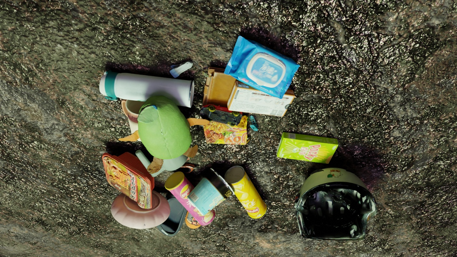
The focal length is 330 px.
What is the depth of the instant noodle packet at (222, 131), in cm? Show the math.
Edge pixels: (203, 129), (247, 129)
Physical size ≈ 12.0 cm
Size in the image = 247 − 203 = 44 px
Depth = focal length × physical size ÷ size in the image = 330 × 12.0 ÷ 44 = 90.0 cm
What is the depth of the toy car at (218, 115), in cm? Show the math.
Edge pixels: (200, 110), (241, 119)
Physical size ≈ 10.5 cm
Size in the image = √((241 − 200)² + (119 − 110)²) = 42 px
Depth = focal length × physical size ÷ size in the image = 330 × 10.5 ÷ 42 = 82.5 cm
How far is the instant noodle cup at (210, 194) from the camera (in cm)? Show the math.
Edge pixels: (193, 205), (224, 178)
Physical size ≈ 12.7 cm
Size in the image = √((224 − 193)² + (205 − 178)²) = 41 px
Depth = focal length × physical size ÷ size in the image = 330 × 12.7 ÷ 41 = 102.2 cm
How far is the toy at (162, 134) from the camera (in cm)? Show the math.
Edge pixels: (184, 115), (147, 170)
Physical size ≈ 16.5 cm
Size in the image = √((184 − 147)² + (170 − 115)²) = 66 px
Depth = focal length × physical size ÷ size in the image = 330 × 16.5 ÷ 66 = 82.5 cm
